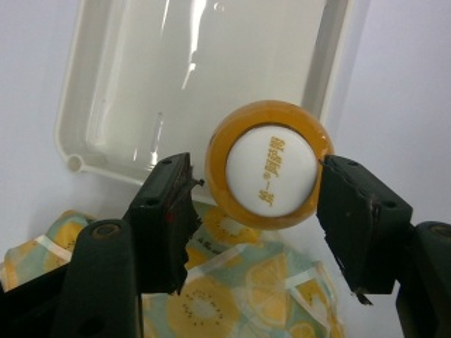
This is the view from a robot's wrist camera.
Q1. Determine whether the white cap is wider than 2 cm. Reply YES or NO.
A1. YES

